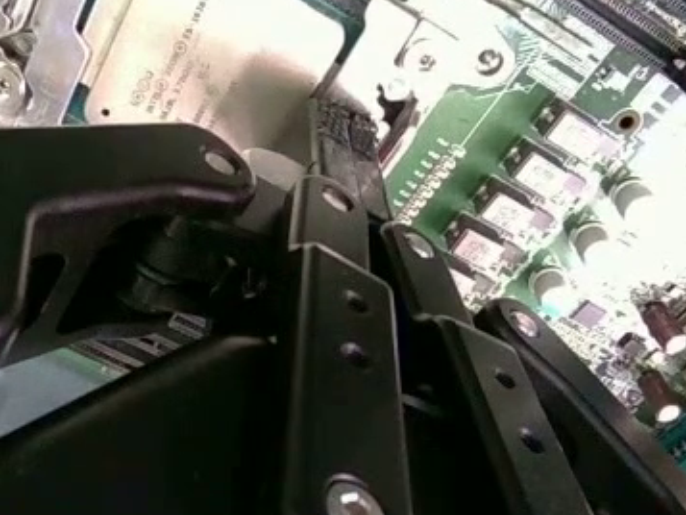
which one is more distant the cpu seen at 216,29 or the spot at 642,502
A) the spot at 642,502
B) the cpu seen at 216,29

B

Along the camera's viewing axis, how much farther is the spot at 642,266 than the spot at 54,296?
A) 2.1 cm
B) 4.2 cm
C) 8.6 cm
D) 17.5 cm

C

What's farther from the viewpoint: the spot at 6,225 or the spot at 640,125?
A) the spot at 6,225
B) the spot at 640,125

B

